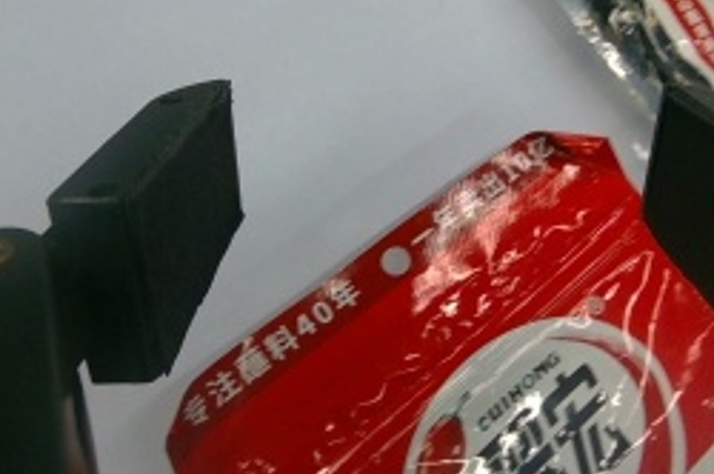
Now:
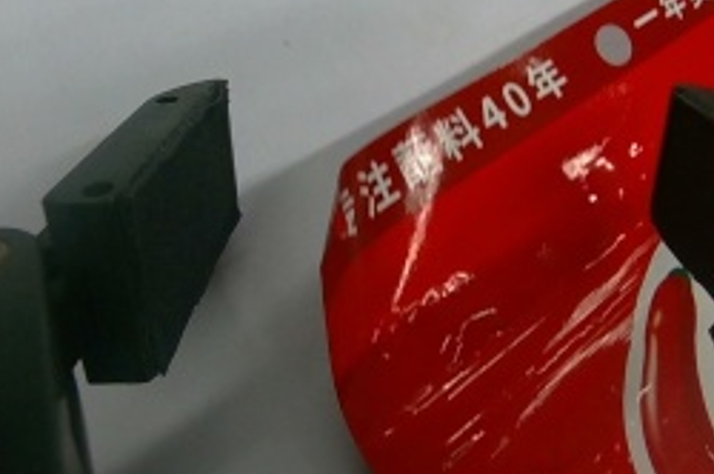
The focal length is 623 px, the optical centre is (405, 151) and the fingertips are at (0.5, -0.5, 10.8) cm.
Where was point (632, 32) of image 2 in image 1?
[410, 249]
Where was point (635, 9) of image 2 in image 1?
[414, 231]
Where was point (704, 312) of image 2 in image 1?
[473, 442]
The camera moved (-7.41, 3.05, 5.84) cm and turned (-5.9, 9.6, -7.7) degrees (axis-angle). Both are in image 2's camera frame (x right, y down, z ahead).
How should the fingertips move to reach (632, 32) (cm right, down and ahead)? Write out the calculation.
Match in image 1: (410, 249)
Lens distortion: small
Corrected for the turn = (410, 249) rotated by (5.9, -9.6, 7.7) degrees = (296, 178)
Disparity in x = 296 - 632 = -336 px
Pixels from centre = 296 - 405 = -109 px
Depth = (focal length × move right - pixels from centre × move ahead) / disparity = (623 × (-7.41) - (-109) × 5.84) / (-336) = (-4616.43 - (-636.56)) / (-336) = -3979.87 / (-336) = 11.8 cm
Right of the camera = (x - centre x) × depth / focal length = (632 - 405) × 11.8 / 623 = 4.3 cm
Down from the camera = (y - centre y) × depth / focal length = (32 - 151) × 11.8 / 623 = -2.3 cm
From the fingertips = (right, down, depth) - fingertips = (4.3, -2.3, 11.8) - (0.5, -0.5, 10.8) = (3.8, -1.8, 1.0) cm
Between the fingers? no
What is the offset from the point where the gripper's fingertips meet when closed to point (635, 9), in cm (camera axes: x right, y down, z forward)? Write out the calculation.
Match in image 1: (414, 231)
Lens distortion: small
Corrected for the turn = (414, 231) rotated by (5.9, -9.6, 7.7) degrees = (303, 160)
Disparity in x = 303 - 635 = -332 px
Pixels from centre = 303 - 405 = -102 px
Depth = (focal length × move right - pixels from centre × move ahead) / disparity = (623 × (-7.41) - (-102) × 5.84) / (-332) = (-4616.43 - (-595.68)) / (-332) = -4020.75 / (-332) = 12.1 cm
Right of the camera = (x - centre x) × depth / focal length = (635 - 405) × 12.1 / 623 = 4.5 cm
Down from the camera = (y - centre y) × depth / focal length = (9 - 151) × 12.1 / 623 = -2.8 cm
From the fingertips = (right, down, depth) - fingertips = (4.5, -2.8, 12.1) - (0.5, -0.5, 10.8) = (4.0, -2.3, 1.3) cm
Between the fingers? no
